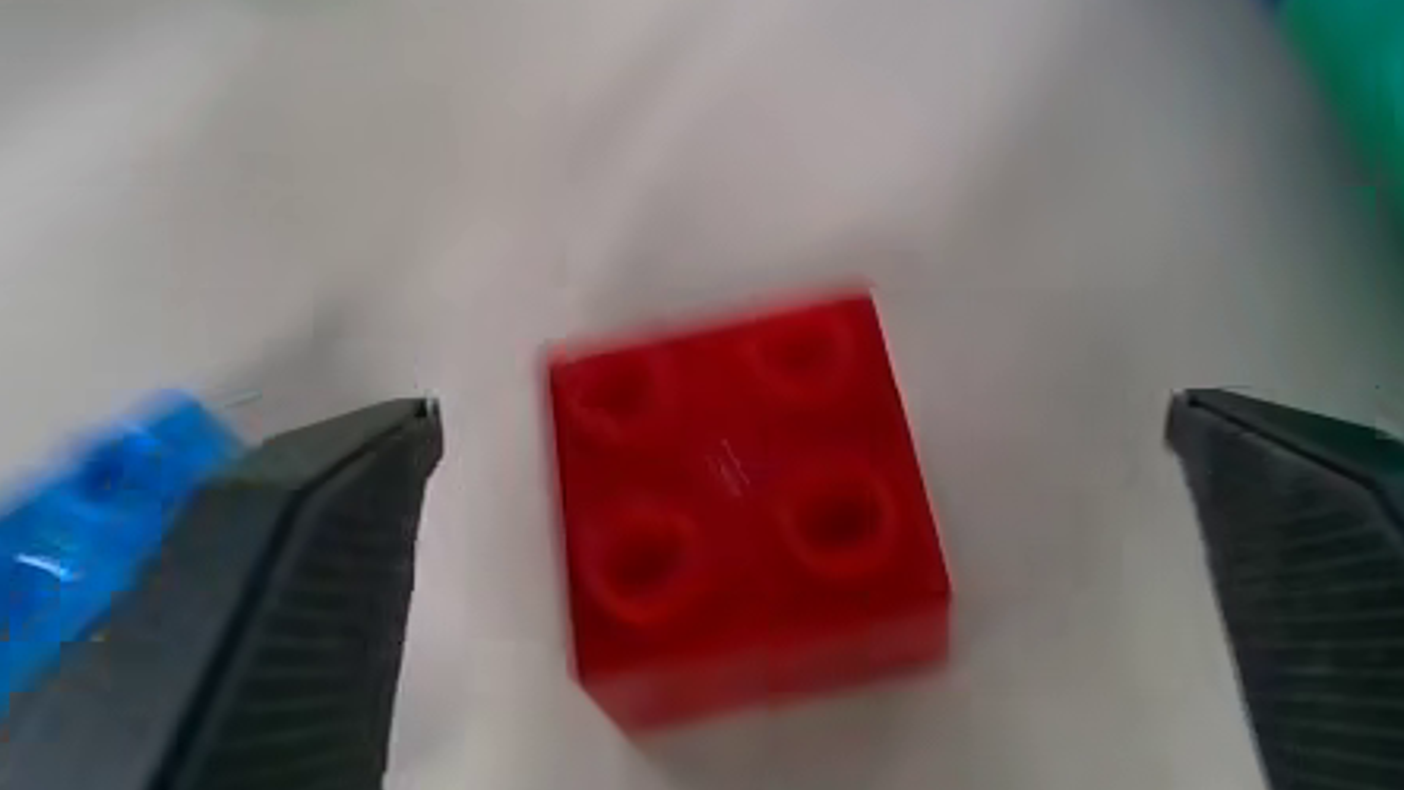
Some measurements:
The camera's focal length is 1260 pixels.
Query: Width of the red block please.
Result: about 3.2 cm
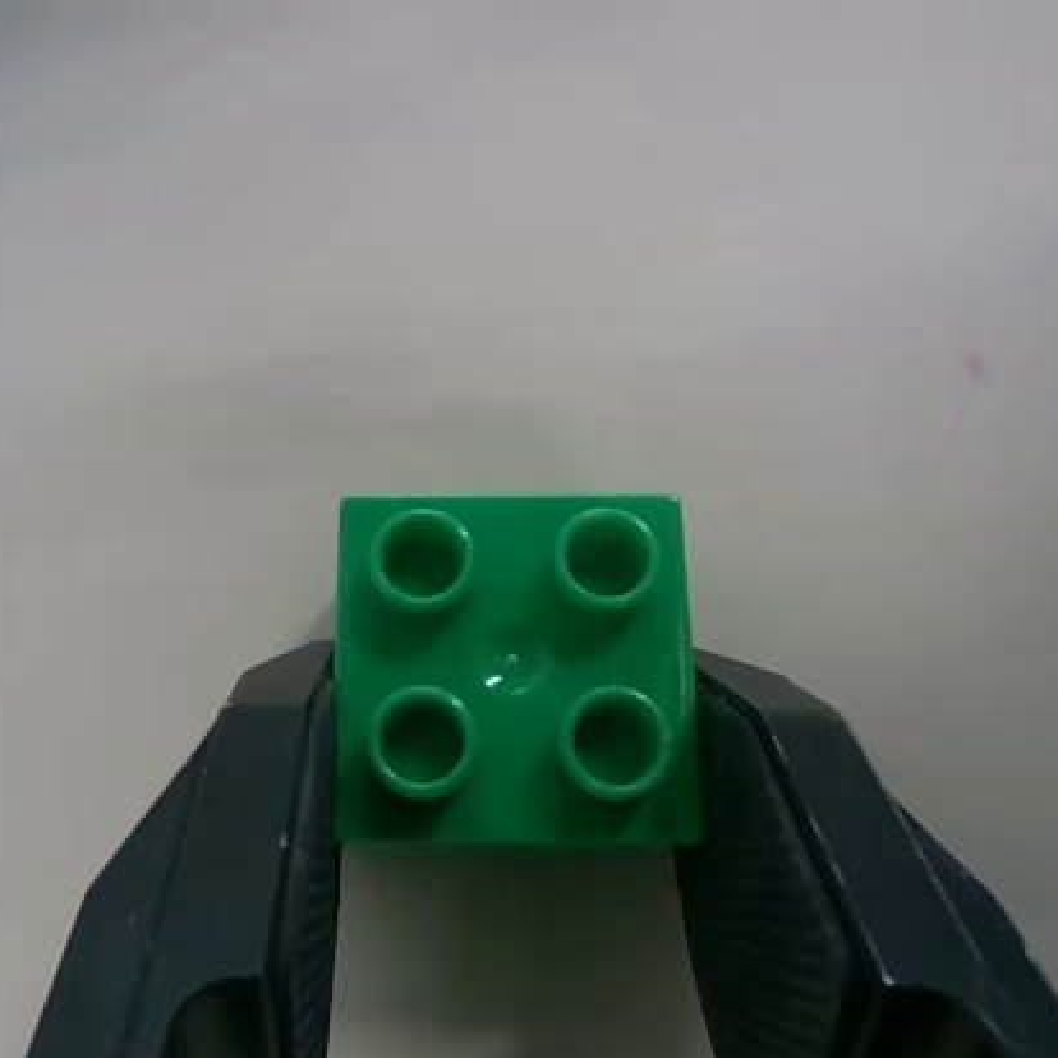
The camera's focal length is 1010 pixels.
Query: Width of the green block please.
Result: about 3.1 cm
